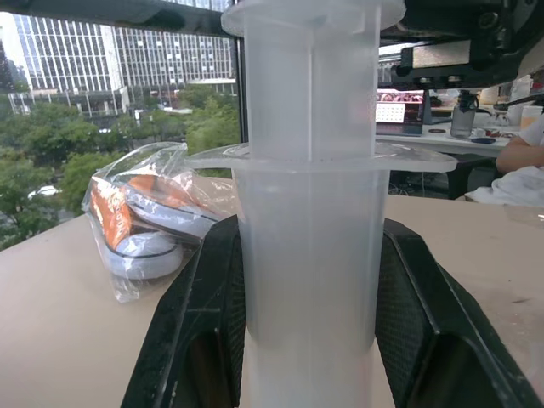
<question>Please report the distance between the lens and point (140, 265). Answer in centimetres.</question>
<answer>about 35 cm</answer>
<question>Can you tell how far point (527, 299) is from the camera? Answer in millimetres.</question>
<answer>about 348 mm</answer>
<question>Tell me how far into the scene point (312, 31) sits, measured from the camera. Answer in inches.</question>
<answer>about 3 in</answer>
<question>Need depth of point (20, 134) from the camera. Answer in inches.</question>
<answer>about 35 in</answer>
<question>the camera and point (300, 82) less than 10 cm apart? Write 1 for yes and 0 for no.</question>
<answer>1</answer>
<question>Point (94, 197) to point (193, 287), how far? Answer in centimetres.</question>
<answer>about 36 cm</answer>
